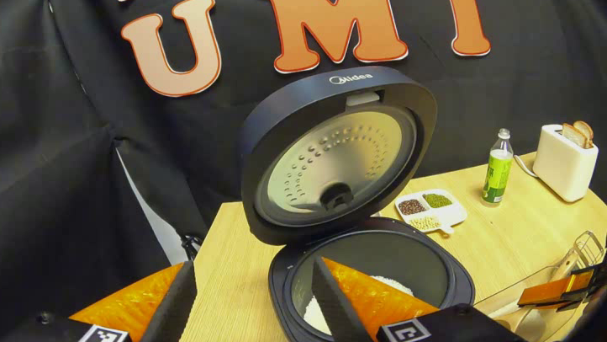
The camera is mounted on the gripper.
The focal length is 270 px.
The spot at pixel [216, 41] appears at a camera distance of 24.6 in.
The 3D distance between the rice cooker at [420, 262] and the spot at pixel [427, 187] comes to 16.8 in.
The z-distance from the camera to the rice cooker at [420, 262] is 12.9 in.
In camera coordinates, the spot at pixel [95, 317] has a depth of 2.6 in.
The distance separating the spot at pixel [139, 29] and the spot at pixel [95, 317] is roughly 34.4 in.
